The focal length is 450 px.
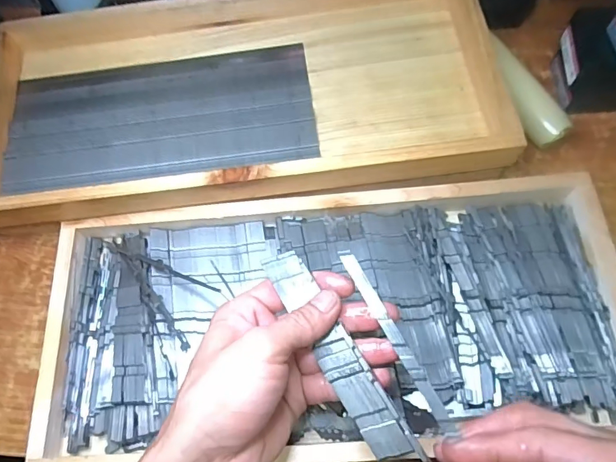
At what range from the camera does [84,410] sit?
31.7 cm

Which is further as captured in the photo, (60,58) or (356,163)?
(60,58)

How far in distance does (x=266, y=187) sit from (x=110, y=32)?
0.766 ft

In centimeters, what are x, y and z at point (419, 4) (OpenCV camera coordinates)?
(10.3, -21.0, 43.6)

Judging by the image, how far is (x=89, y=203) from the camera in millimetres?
357

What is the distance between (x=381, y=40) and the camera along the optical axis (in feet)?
1.386

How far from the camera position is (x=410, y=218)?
0.373 m

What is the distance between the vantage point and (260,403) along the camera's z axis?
0.226 meters

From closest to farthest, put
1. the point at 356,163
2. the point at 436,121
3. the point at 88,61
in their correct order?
1. the point at 356,163
2. the point at 436,121
3. the point at 88,61

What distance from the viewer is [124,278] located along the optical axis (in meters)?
0.363

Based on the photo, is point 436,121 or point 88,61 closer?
point 436,121

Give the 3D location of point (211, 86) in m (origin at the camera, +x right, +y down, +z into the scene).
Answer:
(-0.088, -0.131, 0.413)

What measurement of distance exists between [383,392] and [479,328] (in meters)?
0.112

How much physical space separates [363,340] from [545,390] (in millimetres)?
143

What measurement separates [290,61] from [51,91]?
229mm

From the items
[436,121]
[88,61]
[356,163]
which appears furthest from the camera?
[88,61]

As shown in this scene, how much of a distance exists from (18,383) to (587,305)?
1.459 ft

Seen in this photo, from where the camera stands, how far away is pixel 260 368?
0.229 meters

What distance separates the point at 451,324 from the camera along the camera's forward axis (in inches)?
13.23

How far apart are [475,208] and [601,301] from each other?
11.2cm

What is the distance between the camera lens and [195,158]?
0.379m

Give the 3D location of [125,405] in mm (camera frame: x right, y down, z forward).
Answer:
(-132, 125, 311)

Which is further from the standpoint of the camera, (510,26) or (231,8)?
(510,26)
